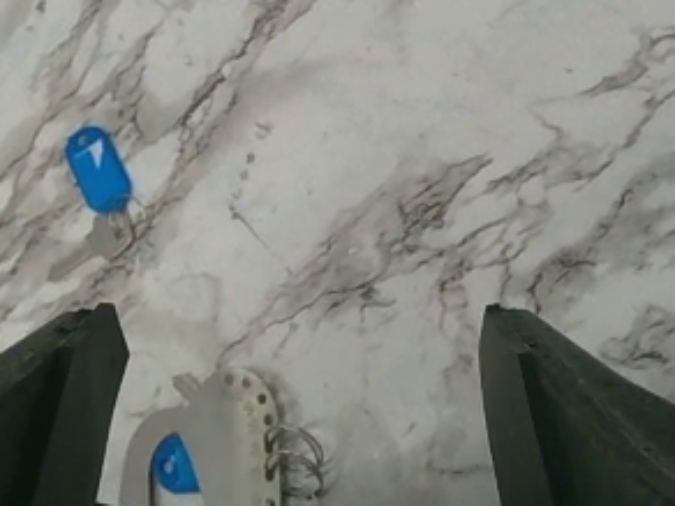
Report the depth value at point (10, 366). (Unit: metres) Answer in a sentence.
Looking through the camera, point (10, 366) is about 0.117m away.

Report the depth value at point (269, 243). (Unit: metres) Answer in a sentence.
Looking through the camera, point (269, 243) is about 0.366m away.

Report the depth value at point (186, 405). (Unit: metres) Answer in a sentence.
Looking through the camera, point (186, 405) is about 0.372m away.

